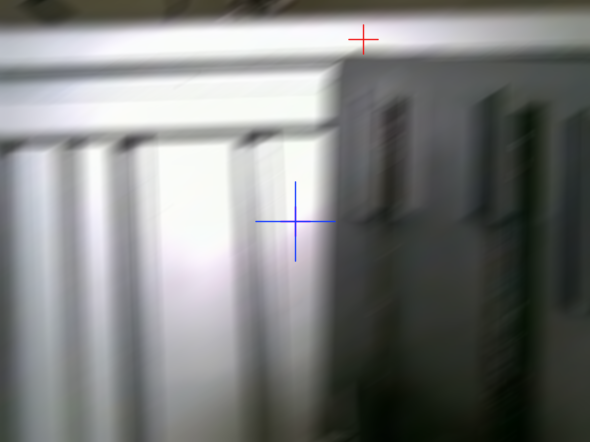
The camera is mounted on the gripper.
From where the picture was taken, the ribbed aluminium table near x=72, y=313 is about 190 mm away.
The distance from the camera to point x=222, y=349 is 189 mm.
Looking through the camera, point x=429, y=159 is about 175 mm away.
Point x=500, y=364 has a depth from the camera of 170 mm.
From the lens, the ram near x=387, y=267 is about 175 mm away.
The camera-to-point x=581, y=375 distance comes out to 177 mm.
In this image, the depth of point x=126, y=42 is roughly 186 mm.
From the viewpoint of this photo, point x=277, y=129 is 187 mm away.
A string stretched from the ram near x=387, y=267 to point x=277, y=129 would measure 55 mm.
